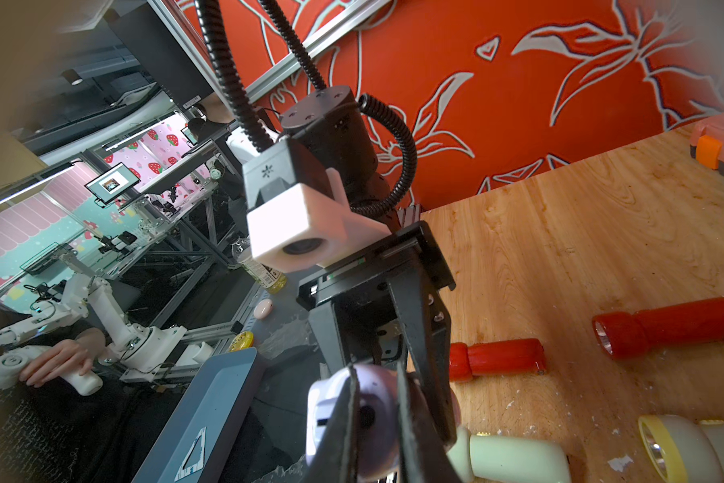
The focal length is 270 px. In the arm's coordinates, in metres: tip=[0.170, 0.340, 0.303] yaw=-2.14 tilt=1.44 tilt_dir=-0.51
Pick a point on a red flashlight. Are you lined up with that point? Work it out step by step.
Red flashlight: at (685, 325)
Going straight down, the gripper lands at: (379, 390)
Gap right in the image: about 0.223 m
Gap up in the image: about 0.132 m
Image right, in the arm's axes = (cos(yaw), sin(yaw)) = (cos(-2.14), sin(-2.14)) = (-0.539, -0.842)
Image up, in the arm's axes = (-sin(yaw), cos(yaw)) = (0.842, -0.539)
Move = gap right * image right + gap up * image up = 0.223 * (-0.539, -0.842) + 0.132 * (0.842, -0.539) = (-0.009, -0.259) m
Target = tip + move = (0.170, 0.340) + (-0.009, -0.259) = (0.161, 0.081) m
Distance to move = sqrt((-0.009)^2 + (-0.259)^2) = 0.259 m
Lined up (within 0.02 m)? 0.259 >= 0.02, so no
